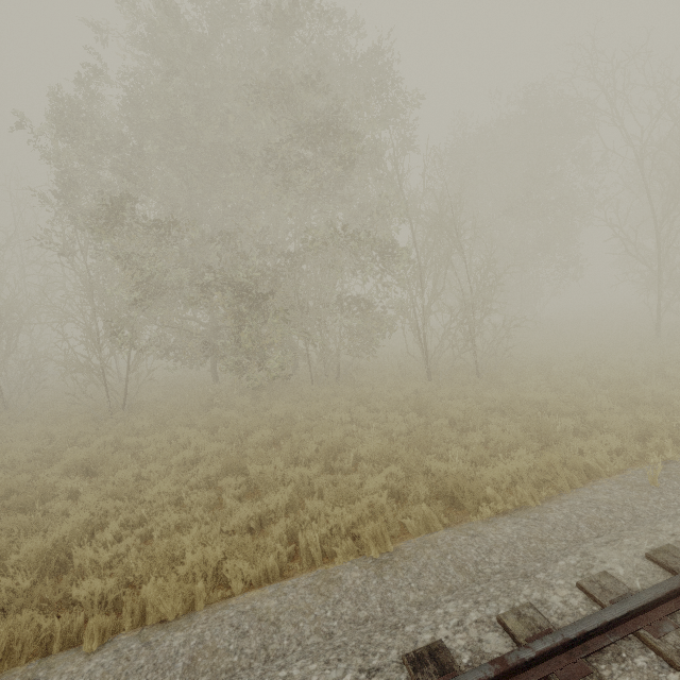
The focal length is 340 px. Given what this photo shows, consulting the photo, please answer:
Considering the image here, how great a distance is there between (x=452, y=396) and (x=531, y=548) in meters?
7.66

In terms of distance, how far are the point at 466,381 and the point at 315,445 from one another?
706cm

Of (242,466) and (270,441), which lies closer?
(242,466)

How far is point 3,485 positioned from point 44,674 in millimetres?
6096

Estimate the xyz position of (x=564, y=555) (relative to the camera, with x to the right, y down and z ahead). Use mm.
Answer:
(2657, 2544, 4020)

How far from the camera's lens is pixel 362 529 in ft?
15.1

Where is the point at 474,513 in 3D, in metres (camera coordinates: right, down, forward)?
(2.15, 2.78, 5.45)

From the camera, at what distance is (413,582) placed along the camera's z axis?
12.9ft

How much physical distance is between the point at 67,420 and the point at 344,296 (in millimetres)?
11984

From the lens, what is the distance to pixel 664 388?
9.58m

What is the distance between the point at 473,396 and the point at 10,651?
417 inches

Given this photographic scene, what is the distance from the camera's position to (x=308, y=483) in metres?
7.16

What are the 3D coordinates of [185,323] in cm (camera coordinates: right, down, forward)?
(-660, -70, 1452)

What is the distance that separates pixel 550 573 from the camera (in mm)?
3723

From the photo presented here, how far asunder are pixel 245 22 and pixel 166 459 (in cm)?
1549

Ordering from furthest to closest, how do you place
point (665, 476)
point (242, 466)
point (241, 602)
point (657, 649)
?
point (242, 466), point (665, 476), point (241, 602), point (657, 649)

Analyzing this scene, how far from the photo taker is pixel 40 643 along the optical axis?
3977 mm

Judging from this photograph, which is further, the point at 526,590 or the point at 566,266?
the point at 566,266

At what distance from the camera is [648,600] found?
3.04m

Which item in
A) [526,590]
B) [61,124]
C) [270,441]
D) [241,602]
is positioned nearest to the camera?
[526,590]

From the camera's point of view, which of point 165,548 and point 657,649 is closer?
point 657,649

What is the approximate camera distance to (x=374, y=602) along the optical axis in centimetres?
373

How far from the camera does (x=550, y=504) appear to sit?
17.1 feet
